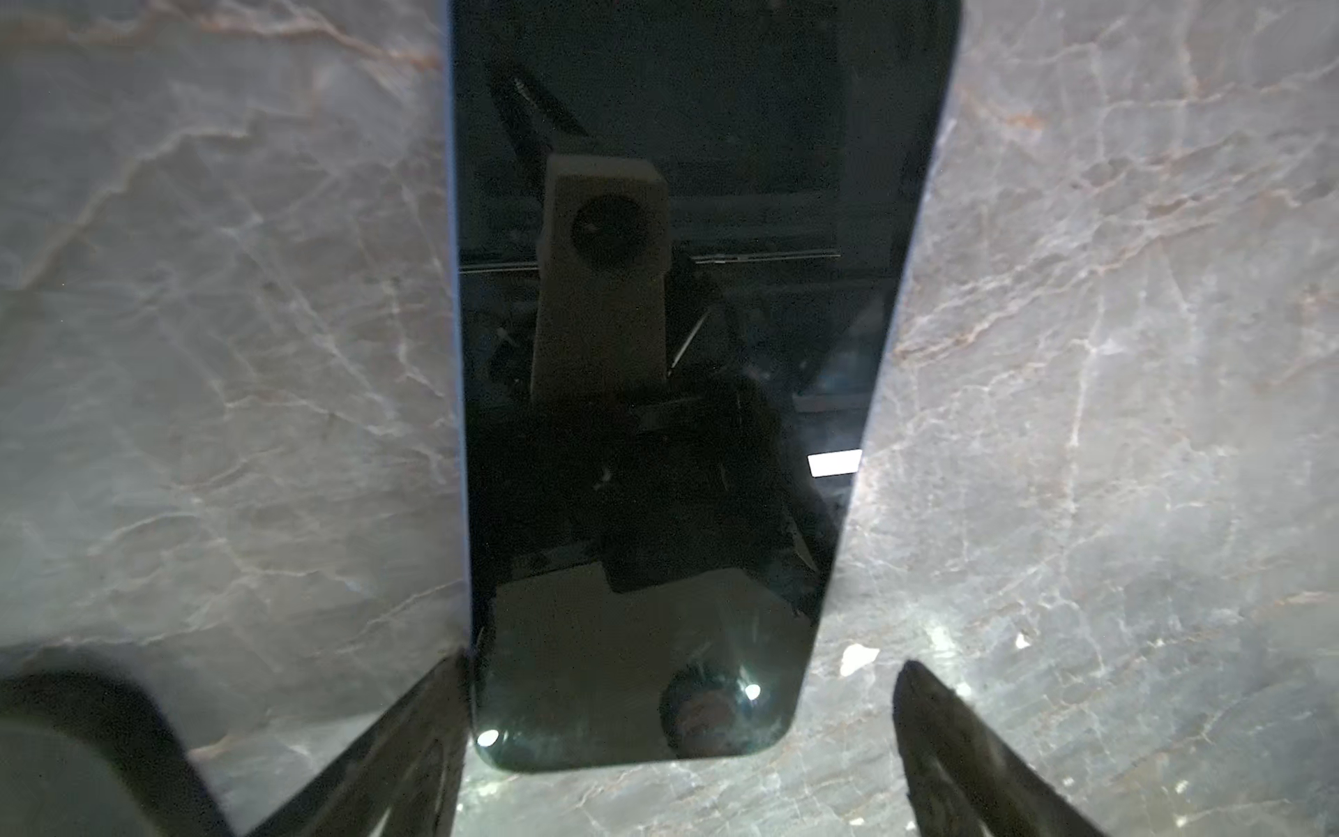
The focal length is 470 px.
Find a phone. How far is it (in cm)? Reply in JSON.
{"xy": [694, 152], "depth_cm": 7.6}
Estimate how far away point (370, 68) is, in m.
0.07
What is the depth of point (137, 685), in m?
0.09
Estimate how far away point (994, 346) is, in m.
0.10
